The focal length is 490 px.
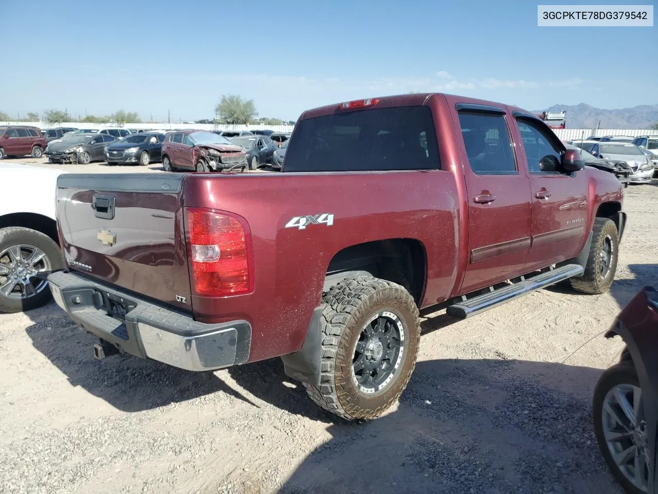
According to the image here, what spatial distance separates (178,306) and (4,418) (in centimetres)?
163

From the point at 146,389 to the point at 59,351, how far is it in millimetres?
1149

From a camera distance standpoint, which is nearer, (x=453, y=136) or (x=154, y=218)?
(x=154, y=218)

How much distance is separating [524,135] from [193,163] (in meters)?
16.7

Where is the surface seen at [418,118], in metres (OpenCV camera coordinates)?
(0.68, -0.97, 3.71)

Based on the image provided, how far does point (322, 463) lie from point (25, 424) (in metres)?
1.91

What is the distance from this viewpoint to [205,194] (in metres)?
2.30

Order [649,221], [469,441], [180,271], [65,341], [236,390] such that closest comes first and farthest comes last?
1. [180,271]
2. [469,441]
3. [236,390]
4. [65,341]
5. [649,221]

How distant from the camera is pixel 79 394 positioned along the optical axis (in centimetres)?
347

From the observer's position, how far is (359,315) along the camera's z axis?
2.83 m

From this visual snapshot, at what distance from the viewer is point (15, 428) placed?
3.06 m

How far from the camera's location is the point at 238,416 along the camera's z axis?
3.21 m

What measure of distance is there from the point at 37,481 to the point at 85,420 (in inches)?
22.8

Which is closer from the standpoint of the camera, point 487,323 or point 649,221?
point 487,323

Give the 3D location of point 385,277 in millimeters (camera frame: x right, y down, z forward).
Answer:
(409, 219, 3582)

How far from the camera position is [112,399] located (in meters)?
3.41

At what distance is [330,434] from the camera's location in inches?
119

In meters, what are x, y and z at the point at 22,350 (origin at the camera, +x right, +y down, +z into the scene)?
(-2.58, 0.87, 4.16)

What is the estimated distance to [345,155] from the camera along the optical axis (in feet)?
13.6

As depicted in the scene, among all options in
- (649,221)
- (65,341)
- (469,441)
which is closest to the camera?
(469,441)

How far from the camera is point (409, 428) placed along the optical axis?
3.07 meters

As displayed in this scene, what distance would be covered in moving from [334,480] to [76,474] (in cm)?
138
